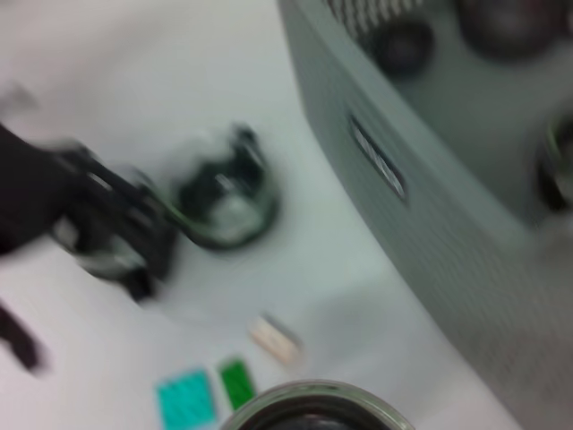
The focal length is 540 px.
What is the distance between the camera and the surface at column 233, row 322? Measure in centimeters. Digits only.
36.2
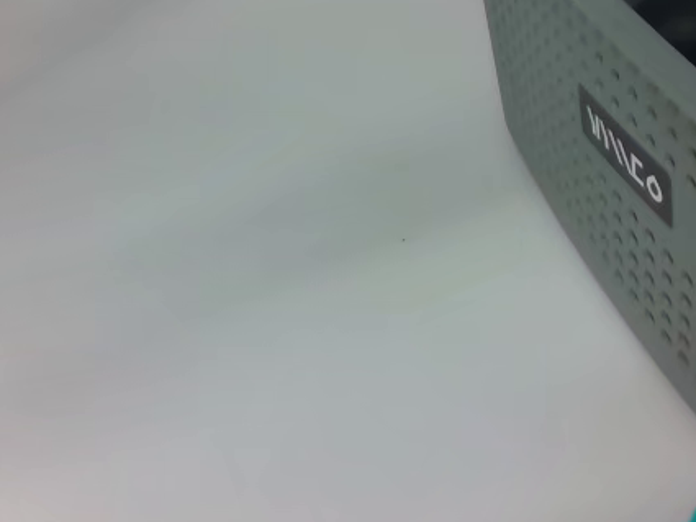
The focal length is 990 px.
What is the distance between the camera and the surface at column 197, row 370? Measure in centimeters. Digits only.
42.9
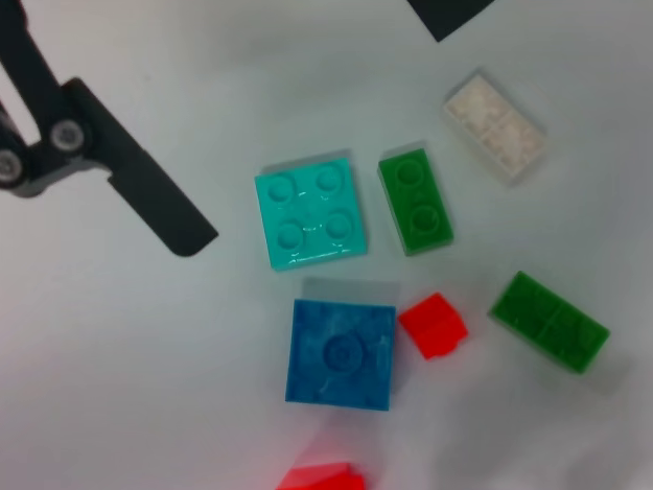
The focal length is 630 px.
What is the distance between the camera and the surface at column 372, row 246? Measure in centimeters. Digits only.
20.8
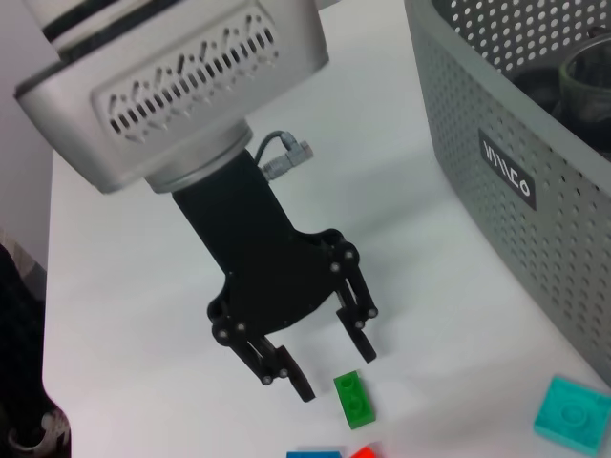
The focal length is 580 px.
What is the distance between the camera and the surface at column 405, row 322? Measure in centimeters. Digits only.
38.2
